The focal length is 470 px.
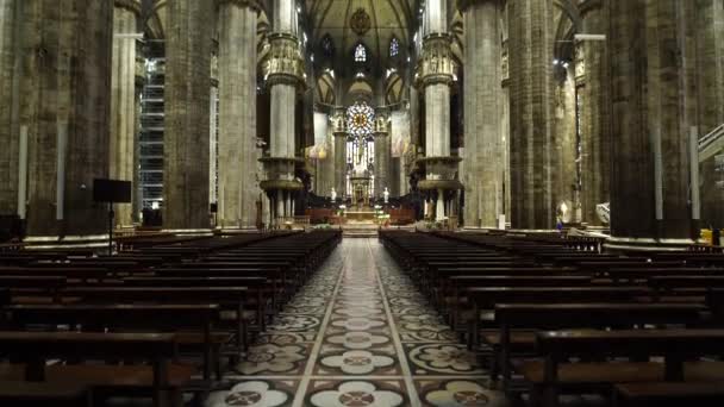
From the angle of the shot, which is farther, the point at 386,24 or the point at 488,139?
the point at 386,24

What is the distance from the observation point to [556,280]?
4.28m

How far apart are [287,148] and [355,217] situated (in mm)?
8590

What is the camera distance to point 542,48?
16.1 meters

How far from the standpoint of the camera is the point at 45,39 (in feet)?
31.2

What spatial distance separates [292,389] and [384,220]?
3376cm

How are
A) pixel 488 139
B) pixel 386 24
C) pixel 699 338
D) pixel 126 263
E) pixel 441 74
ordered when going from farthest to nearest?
1. pixel 386 24
2. pixel 441 74
3. pixel 488 139
4. pixel 126 263
5. pixel 699 338

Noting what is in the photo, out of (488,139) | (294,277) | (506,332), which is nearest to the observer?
(506,332)

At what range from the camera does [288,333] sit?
5.29 metres

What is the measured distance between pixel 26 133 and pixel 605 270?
10.4 metres

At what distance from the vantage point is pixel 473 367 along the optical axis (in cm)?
404

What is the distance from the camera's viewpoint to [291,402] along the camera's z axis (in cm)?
325

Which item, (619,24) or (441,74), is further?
(441,74)

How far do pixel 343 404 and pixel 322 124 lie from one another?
5472 centimetres

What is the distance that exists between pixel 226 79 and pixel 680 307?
24887 mm

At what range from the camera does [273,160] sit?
32406mm

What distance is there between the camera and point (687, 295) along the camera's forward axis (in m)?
4.16

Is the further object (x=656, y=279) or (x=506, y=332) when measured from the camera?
(x=656, y=279)

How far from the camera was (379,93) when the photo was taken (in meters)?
59.1

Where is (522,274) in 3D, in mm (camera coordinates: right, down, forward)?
(1670, 739, 4914)

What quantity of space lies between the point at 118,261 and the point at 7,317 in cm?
332

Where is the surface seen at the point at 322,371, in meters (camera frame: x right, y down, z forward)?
(-0.33, 1.40, 3.91)

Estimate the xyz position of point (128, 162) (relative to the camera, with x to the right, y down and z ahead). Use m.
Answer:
(-11.05, -1.94, 22.27)
